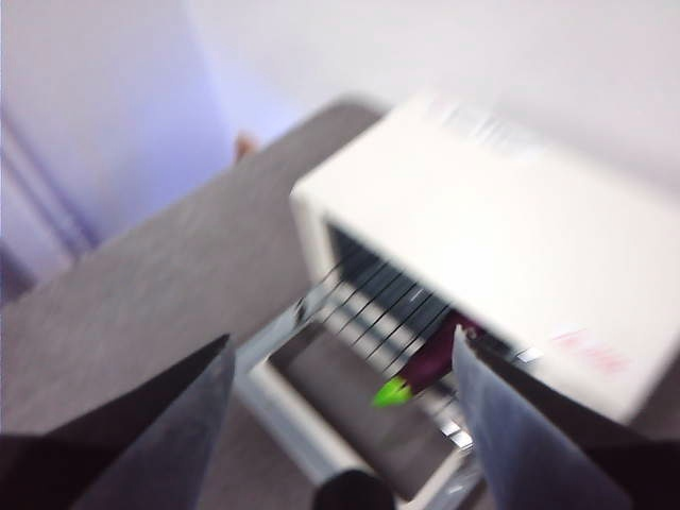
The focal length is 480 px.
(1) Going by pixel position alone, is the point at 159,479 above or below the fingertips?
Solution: Below.
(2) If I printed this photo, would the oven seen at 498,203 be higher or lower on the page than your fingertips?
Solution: Higher.
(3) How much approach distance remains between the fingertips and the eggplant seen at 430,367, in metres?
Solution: Approximately 0.27 m.
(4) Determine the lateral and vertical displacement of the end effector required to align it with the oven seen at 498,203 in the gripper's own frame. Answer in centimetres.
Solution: 14 cm to the right, 4 cm down.
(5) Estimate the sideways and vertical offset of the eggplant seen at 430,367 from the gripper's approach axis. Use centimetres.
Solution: 8 cm to the right, 20 cm down.
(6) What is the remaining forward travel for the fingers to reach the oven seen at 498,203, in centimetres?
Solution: Approximately 31 cm.
